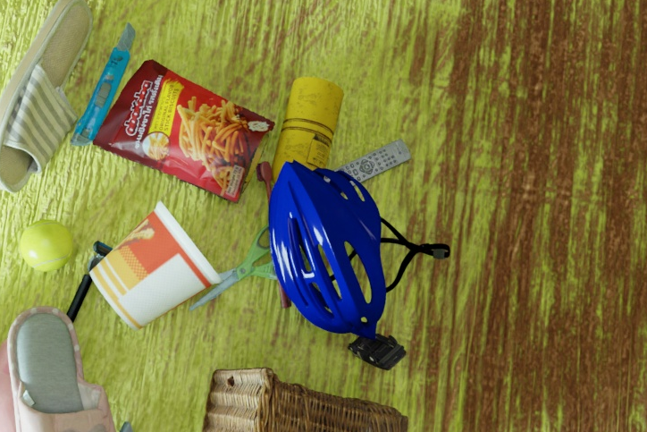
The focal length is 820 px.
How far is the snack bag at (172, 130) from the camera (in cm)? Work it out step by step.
Opposite edges: (111, 106), (249, 175)
True size across the line of sight: about 20.4 cm
Size in pixels = sqrt((249 - 111)^2 + (175 - 106)^2) = 154 px
Depth = focal length * true size / size in pixels = 820 * 20.4 / 154 = 108.6 cm
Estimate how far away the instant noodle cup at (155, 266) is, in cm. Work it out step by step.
Opposite edges: (109, 304), (191, 239)
True size across the line of sight: about 12.9 cm
Size in pixels = sqrt((191 - 109)^2 + (304 - 239)^2) = 105 px
Depth = focal length * true size / size in pixels = 820 * 12.9 / 105 = 100.7 cm
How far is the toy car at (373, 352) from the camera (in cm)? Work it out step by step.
Opposite edges: (348, 349), (405, 349)
True size across the line of sight: about 7.1 cm
Size in pixels = 405 - 348 = 57 px
Depth = focal length * true size / size in pixels = 820 * 7.1 / 57 = 102.1 cm
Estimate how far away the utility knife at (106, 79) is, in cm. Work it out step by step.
Opposite edges: (134, 29), (77, 146)
True size across the line of sight: about 17.2 cm
Size in pixels = sqrt((134 - 77)^2 + (146 - 29)^2) = 130 px
Depth = focal length * true size / size in pixels = 820 * 17.2 / 130 = 108.5 cm
